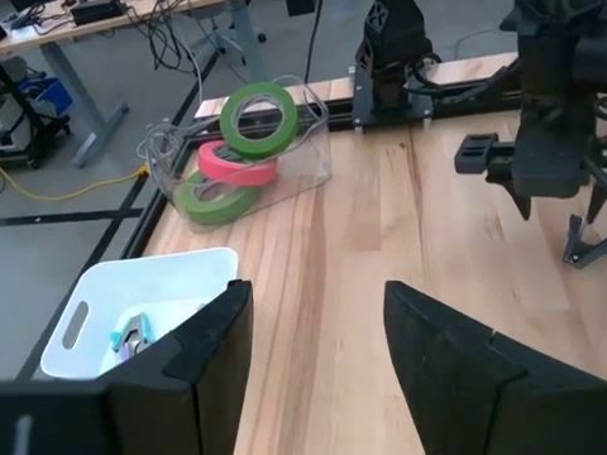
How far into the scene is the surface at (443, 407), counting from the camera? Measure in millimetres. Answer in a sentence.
The z-distance from the camera to the surface at (443, 407) is 76 millimetres.
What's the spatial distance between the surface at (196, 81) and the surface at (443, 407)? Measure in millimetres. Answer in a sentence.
The segment joining the surface at (196, 81) and the surface at (443, 407) has a length of 3347 millimetres.
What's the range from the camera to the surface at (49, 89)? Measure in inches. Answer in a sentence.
Measured from the camera, the surface at (49, 89) is 119.9 inches away.
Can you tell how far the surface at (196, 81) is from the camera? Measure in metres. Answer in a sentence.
From the viewpoint of this photo, the surface at (196, 81) is 3.101 metres away.
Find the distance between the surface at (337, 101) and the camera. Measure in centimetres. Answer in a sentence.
From the lens, the surface at (337, 101) is about 73.9 centimetres away.
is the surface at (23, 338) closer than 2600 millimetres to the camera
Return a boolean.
true
